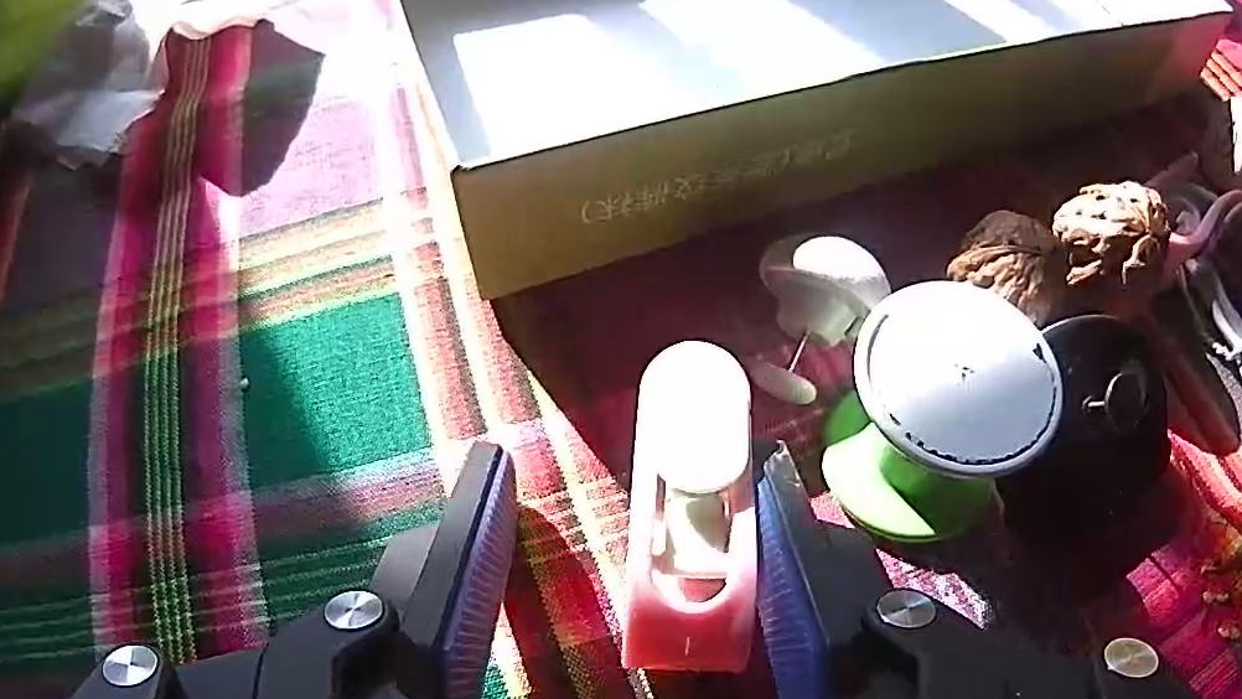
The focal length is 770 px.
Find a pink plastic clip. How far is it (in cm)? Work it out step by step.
Location: (691, 532)
Edges: (631, 503), (753, 509)
Apparent size = sqrt((753 - 631)^2 + (509 - 503)^2) = 122 px
Physical size: about 1.7 cm
Depth = focal length * physical size / apparent size = 770 * 1.7 / 122 = 10.7 cm
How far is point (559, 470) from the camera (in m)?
0.130
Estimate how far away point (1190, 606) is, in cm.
10.7
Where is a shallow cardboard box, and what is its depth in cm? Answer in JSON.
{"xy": [671, 34], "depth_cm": 20.7}
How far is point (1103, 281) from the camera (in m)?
0.133
